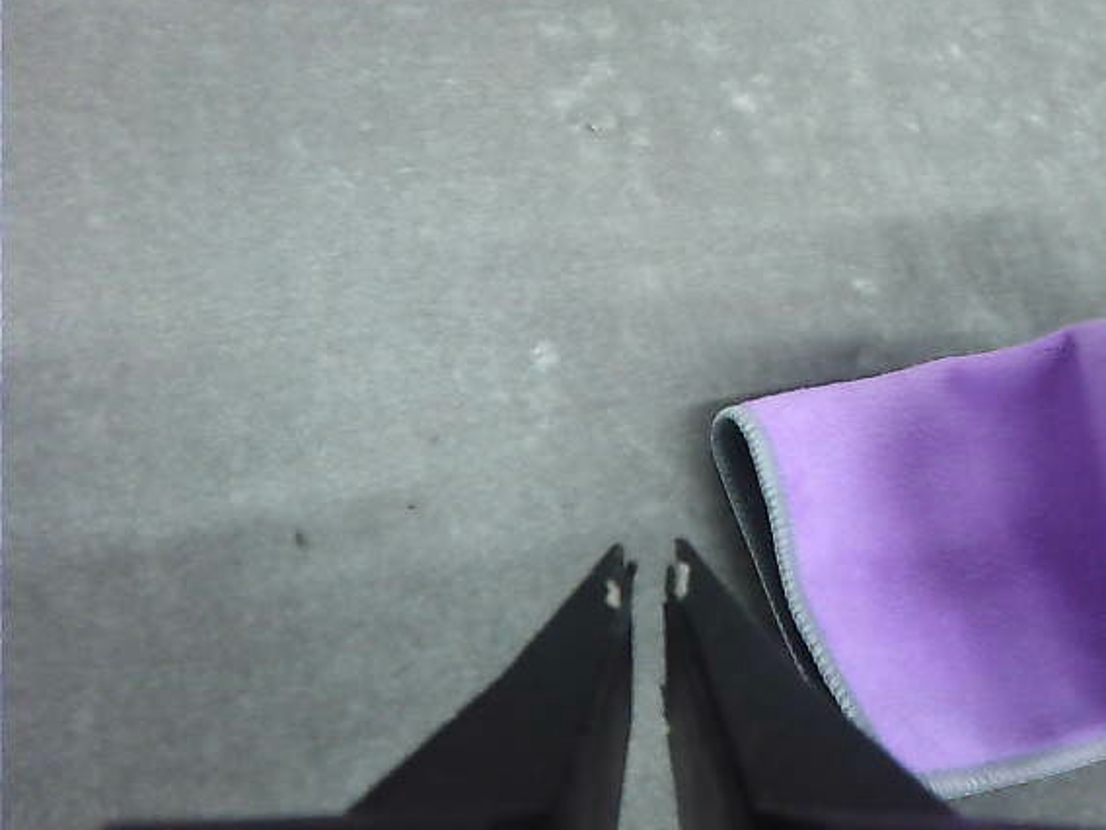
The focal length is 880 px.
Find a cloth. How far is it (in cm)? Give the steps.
Position in the image: (988, 532)
Endpoints: (979, 355), (979, 790)
Size in the image = 790 − 355 = 435 px
True size ≈ 12.6 cm
Distance = focal length × true size / size in the image = 880 × 12.6 / 435 = 25.5 cm
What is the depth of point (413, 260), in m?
0.276
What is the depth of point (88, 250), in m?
0.247
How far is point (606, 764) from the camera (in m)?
0.089
